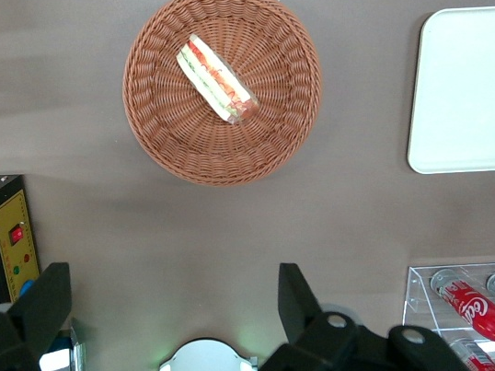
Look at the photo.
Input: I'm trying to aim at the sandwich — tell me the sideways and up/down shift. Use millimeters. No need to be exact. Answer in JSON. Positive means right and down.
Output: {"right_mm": 32, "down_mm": -83}
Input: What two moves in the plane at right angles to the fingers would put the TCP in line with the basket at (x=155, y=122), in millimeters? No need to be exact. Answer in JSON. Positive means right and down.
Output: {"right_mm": -63, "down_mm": -34}
